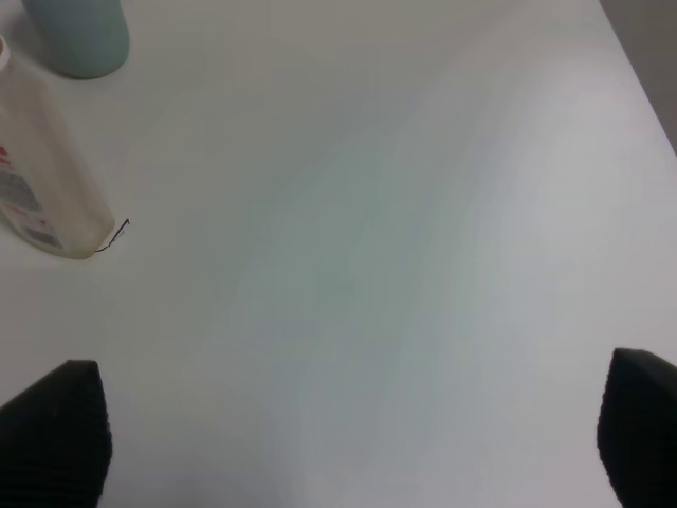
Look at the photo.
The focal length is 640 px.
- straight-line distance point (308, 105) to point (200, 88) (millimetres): 90
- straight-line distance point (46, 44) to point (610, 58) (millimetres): 472
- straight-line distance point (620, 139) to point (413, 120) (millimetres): 166
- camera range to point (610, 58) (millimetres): 583
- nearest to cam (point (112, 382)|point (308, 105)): point (112, 382)
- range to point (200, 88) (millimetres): 530
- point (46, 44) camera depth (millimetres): 482
